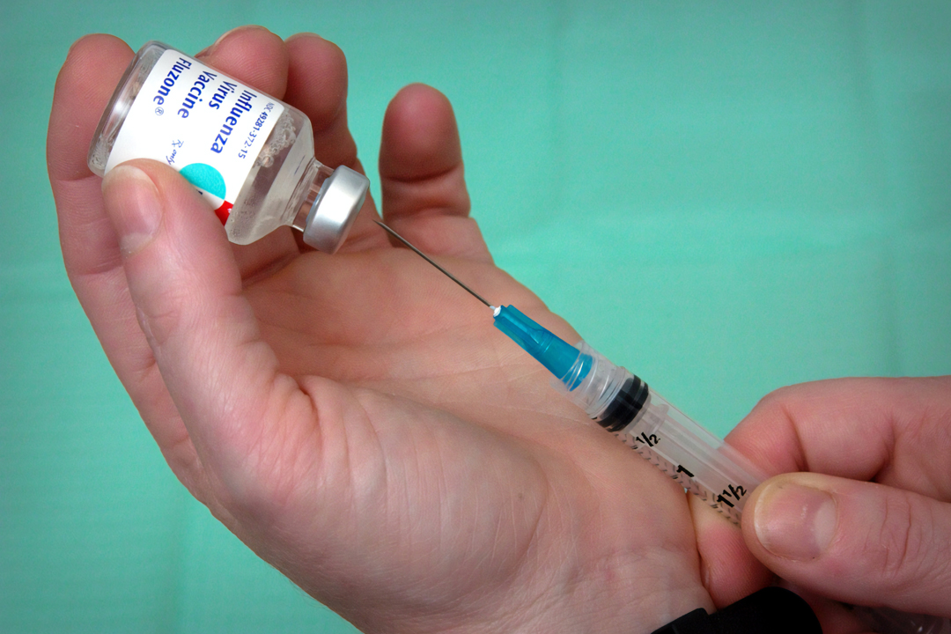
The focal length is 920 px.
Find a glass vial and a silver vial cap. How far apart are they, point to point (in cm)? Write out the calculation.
Glass vial: pixel (227, 148), depth ≈ 13.7 cm
Silver vial cap: pixel (335, 210), depth ≈ 14.8 cm
Gap across the image ≈ 1.6 cm
Depth gap = 14.8 - 13.7 = 1.1 cm
Total distance = sqrt(gap across the image^2 + depth gap^2) = sqrt(1.6^2 + 1.1^2) = 1.9 cm
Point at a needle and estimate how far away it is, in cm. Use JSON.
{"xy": [434, 263], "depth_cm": 16.3}
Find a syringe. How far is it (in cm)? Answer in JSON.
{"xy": [639, 416], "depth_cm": 16.1}
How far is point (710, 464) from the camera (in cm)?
16.6
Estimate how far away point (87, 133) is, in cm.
14.9
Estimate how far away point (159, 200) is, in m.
0.130
